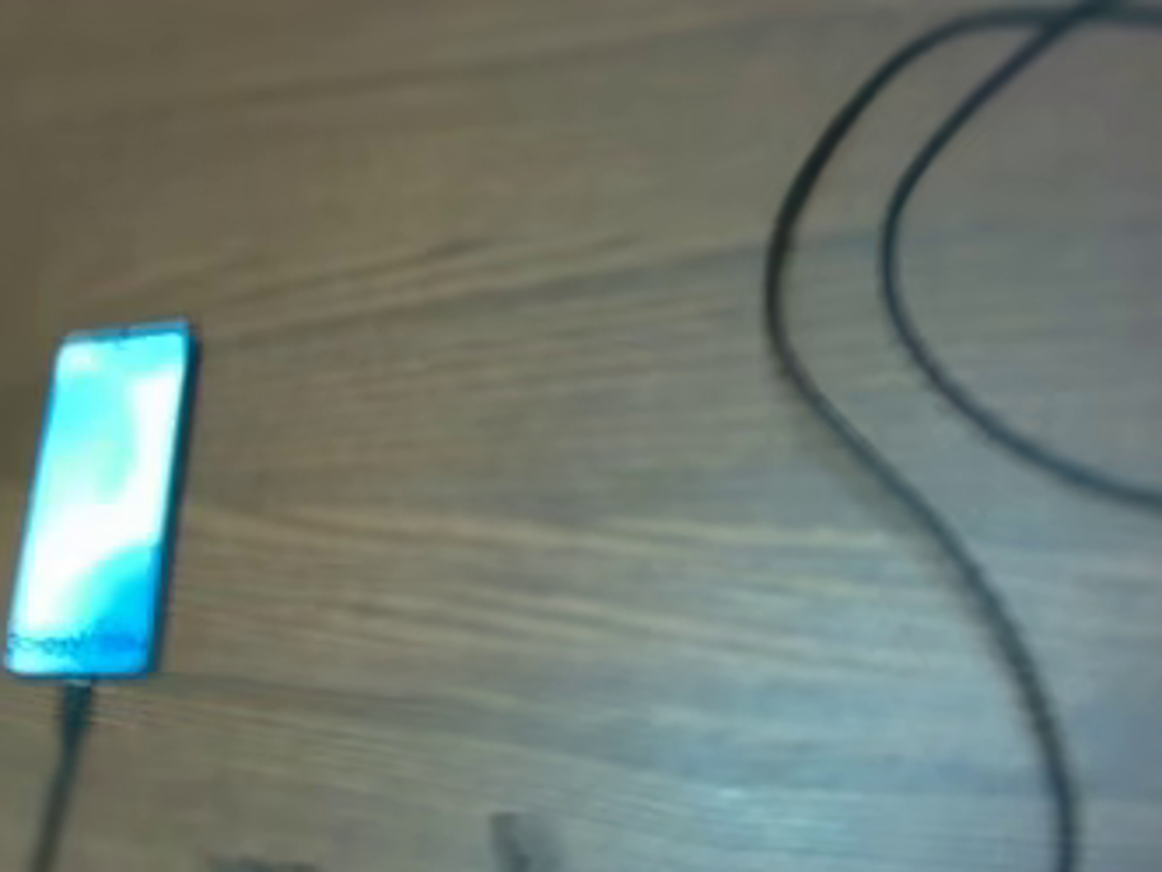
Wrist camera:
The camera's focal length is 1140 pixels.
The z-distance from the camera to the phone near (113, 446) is 51.0cm.
